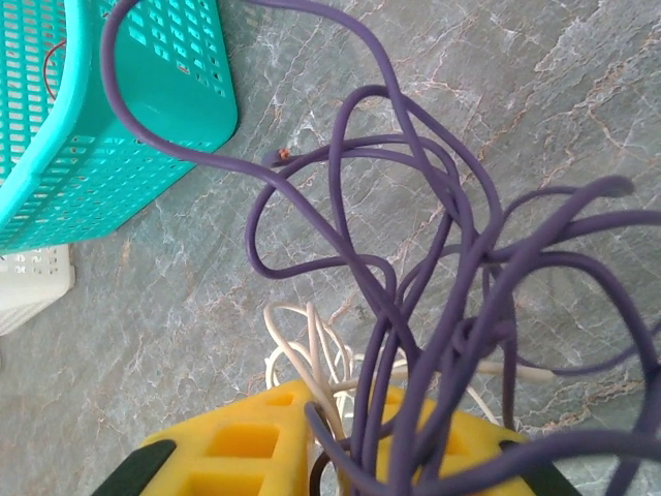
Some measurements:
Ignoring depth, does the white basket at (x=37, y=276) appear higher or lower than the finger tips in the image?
In the image, the white basket at (x=37, y=276) appears higher than the finger tips.

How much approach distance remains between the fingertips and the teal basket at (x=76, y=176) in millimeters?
136 millimetres or so.

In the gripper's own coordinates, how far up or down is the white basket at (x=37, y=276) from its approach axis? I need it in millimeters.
Shift 111 millimetres down.

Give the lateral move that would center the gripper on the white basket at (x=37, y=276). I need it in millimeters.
Around 268 millimetres left.

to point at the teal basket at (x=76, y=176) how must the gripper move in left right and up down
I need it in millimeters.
It needs 135 millimetres left and 13 millimetres up.

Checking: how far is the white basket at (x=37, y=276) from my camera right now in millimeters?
It's about 361 millimetres away.

